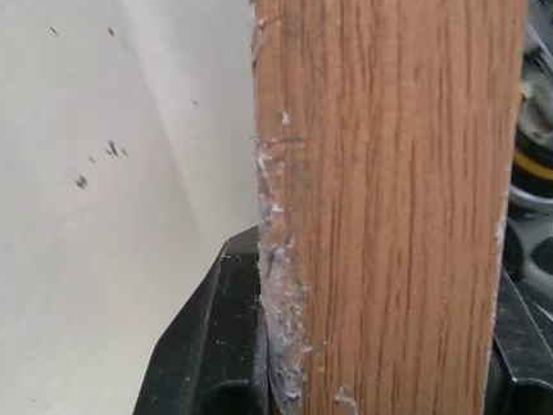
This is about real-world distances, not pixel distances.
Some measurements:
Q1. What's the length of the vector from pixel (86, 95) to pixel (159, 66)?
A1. They're about 1.8 inches apart.

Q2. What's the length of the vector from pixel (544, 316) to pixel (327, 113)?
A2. They're about 1.7 inches apart.

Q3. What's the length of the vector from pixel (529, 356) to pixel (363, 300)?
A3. They're about 0.9 inches apart.

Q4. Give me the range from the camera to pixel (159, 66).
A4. I'd estimate 8.0 inches.

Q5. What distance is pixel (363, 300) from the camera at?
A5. 2.2 inches from the camera.

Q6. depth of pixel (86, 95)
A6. It's 6.5 inches away.

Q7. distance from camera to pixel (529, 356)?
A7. I'd estimate 2.4 inches.

